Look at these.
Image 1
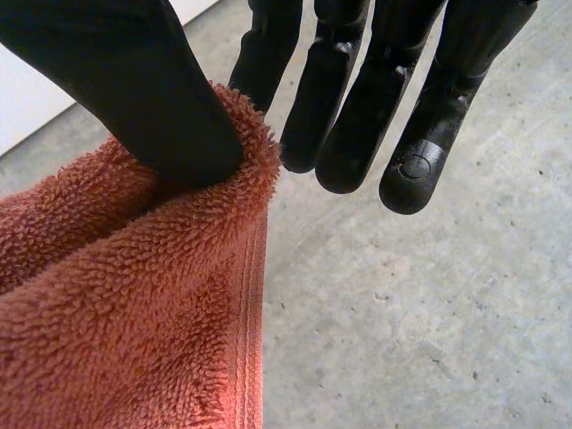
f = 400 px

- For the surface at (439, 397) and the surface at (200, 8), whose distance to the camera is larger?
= surface at (200, 8)
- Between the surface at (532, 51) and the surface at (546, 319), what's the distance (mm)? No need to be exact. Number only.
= 547
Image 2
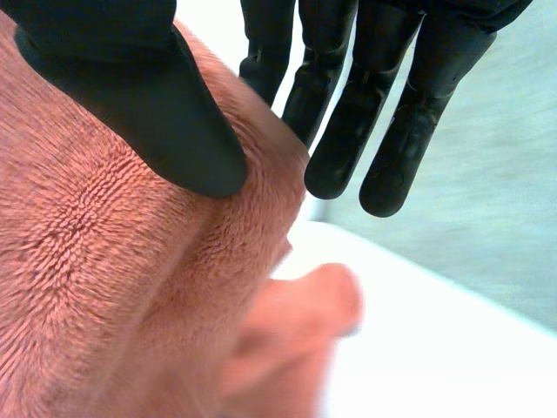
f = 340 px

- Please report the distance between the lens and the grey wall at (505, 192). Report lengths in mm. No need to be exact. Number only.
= 555
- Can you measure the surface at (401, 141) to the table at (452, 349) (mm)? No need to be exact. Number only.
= 377
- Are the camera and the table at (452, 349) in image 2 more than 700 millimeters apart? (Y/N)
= N
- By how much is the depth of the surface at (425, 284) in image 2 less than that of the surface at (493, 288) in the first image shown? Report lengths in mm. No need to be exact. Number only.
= 106
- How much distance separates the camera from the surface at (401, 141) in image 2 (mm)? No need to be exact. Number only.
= 127
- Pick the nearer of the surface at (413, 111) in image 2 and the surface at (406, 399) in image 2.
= surface at (413, 111) in image 2
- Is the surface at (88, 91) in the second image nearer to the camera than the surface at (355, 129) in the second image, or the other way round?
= surface at (88, 91) in the second image
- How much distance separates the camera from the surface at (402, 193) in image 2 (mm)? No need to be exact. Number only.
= 126
